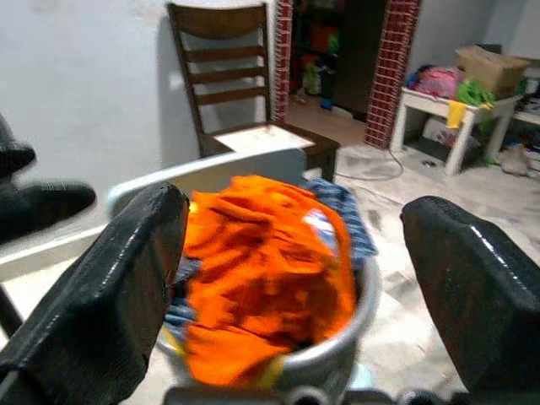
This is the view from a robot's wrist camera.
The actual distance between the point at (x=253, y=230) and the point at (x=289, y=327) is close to 4.5 inches.
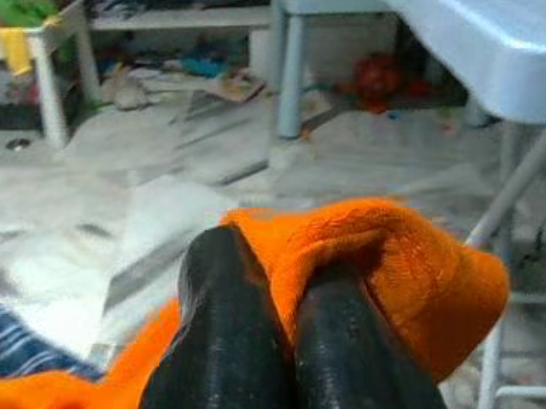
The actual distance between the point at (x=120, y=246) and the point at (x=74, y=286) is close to 6.3 inches.
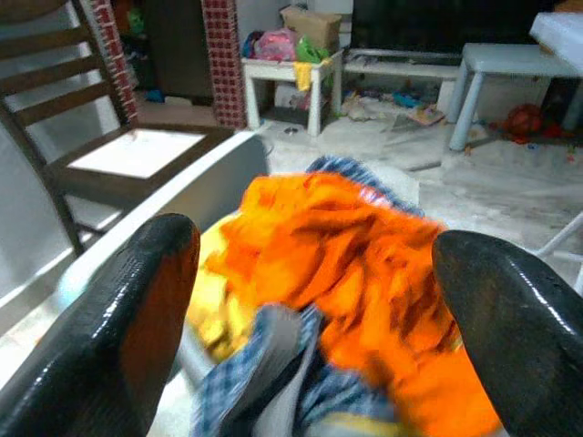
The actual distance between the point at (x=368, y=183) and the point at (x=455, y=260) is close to 16.4 inches.
